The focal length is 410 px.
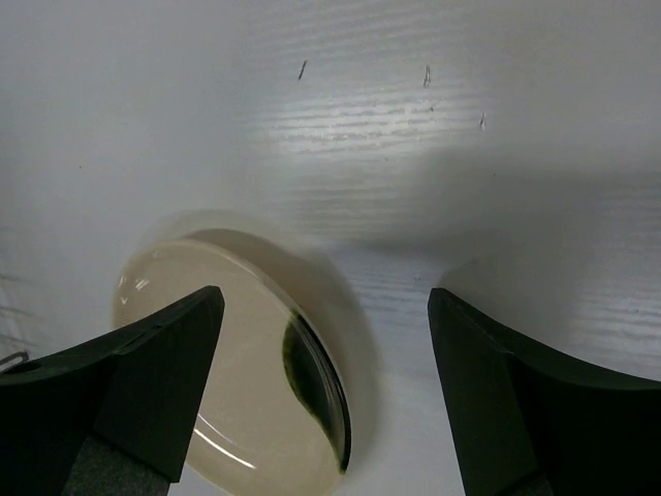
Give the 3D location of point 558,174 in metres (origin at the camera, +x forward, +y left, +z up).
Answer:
(0.118, -0.064, 0.021)

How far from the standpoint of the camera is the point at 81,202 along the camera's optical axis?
0.769ft

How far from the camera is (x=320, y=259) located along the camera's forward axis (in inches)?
6.64

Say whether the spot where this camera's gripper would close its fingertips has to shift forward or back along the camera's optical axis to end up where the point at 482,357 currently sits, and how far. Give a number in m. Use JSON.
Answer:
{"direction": "back", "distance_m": 0.057}

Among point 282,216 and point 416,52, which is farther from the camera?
point 282,216

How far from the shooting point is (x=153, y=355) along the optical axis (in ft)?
0.310

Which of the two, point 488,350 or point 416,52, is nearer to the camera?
point 488,350

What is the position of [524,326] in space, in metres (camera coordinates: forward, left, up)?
(0.136, -0.062, -0.027)

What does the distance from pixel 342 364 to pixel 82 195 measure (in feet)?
0.585

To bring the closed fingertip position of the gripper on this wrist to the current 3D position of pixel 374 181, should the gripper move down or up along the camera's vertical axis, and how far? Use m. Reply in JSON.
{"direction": "up", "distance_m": 0.042}

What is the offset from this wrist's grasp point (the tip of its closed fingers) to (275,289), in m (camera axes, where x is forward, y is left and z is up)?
(0.021, 0.021, 0.000)

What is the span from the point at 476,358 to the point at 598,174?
0.065 m

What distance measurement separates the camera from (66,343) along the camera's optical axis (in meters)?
0.298

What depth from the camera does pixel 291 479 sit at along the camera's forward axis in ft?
0.681

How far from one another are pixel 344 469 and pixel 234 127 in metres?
0.153

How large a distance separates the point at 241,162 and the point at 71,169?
125 millimetres

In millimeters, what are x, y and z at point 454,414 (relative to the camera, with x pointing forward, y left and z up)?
(115, -33, -49)

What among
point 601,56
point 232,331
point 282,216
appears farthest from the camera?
point 232,331

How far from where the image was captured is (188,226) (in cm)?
19.9

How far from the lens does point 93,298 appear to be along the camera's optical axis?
0.260 metres

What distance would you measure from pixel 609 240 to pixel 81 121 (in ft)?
0.802

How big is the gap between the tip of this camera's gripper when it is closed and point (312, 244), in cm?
2.8

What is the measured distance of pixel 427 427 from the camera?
169 millimetres

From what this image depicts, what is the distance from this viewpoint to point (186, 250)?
0.187 meters

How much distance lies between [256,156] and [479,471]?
0.439 feet

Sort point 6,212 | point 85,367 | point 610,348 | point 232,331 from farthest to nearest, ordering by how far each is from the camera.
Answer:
1. point 6,212
2. point 232,331
3. point 610,348
4. point 85,367

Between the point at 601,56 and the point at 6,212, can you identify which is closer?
the point at 601,56
